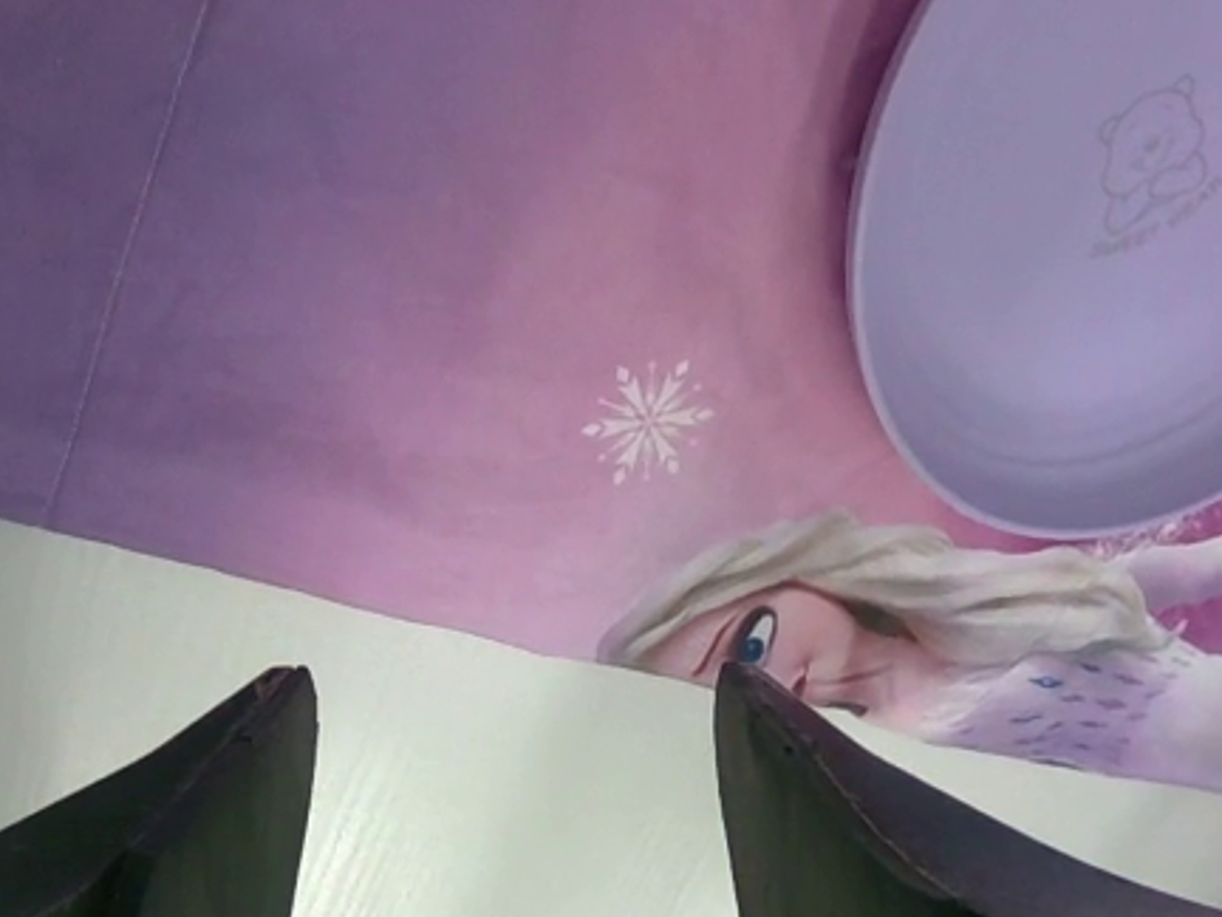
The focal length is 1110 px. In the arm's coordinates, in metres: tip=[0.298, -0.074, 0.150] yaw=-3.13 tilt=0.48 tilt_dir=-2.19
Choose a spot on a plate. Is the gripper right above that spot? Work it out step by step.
Plate: pixel (1121, 244)
Where the gripper would land: (350, 375)
Gap right in the image ≈ 0.211 m
Gap up in the image ≈ 0.017 m
Image right, in the arm's axes = (cos(yaw), sin(yaw)) = (cos(-3.13), sin(-3.13)) = (-1.000, -0.012)
Image up, in the arm's axes = (-sin(yaw), cos(yaw)) = (0.012, -1.000)
Move = gap right × image right + gap up × image up = 0.211 × (-1.000, -0.012) + 0.017 × (0.012, -1.000) = (-0.211, -0.020) m
Goal = tip + move = (0.298, -0.074) + (-0.211, -0.020) = (0.087, -0.094) m
Length of the move = √((-0.211)² + (-0.020)²) = 0.212 m
Lined up (within 0.02 m)? 0.212 ≥ 0.02, so no
